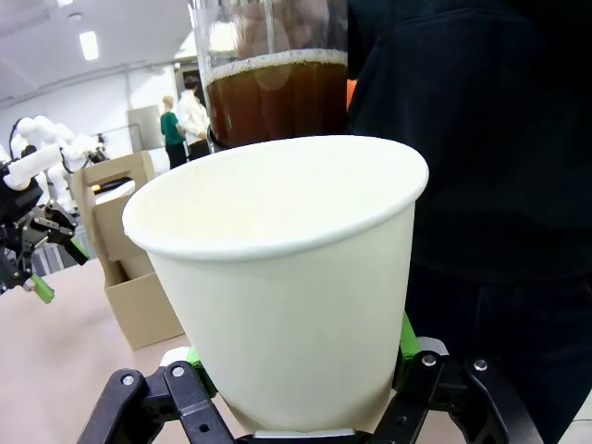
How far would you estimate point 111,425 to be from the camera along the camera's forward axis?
70 millimetres

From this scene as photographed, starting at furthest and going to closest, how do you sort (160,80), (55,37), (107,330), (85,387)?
(160,80) → (55,37) → (107,330) → (85,387)

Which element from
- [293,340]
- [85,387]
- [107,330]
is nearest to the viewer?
[293,340]

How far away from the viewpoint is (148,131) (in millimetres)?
5520

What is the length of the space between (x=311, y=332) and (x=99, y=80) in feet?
21.559

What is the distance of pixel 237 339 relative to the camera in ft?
0.238

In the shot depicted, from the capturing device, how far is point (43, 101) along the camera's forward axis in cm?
445.9

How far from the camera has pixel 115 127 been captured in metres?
5.259

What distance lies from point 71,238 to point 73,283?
0.873 feet

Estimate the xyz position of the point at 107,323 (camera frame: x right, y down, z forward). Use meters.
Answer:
(-0.281, 0.140, 0.439)

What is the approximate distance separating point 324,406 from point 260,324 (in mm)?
37

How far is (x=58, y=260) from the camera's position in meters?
1.694

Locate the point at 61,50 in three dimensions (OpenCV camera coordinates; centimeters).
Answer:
(-298.2, -228.7, 310.1)

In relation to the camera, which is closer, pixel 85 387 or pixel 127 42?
pixel 85 387

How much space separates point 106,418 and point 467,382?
0.105 m

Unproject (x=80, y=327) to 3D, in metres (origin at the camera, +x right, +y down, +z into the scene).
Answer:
(-0.329, 0.150, 0.429)

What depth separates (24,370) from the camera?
32.6 cm

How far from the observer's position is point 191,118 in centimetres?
387.7

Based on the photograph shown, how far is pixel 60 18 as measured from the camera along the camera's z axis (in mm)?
2206

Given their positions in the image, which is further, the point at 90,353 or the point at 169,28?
the point at 169,28

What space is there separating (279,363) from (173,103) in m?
5.266

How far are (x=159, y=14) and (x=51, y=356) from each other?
4050 mm

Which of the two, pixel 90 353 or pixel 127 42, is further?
pixel 127 42
